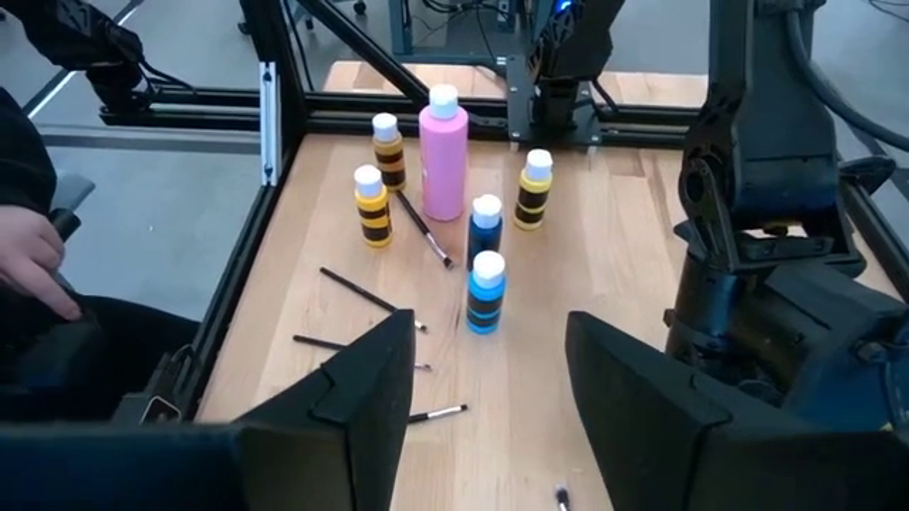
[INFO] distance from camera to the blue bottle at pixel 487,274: 40 cm
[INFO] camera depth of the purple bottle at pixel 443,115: 45 cm
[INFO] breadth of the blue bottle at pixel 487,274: 3 cm
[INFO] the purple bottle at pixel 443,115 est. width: 5 cm
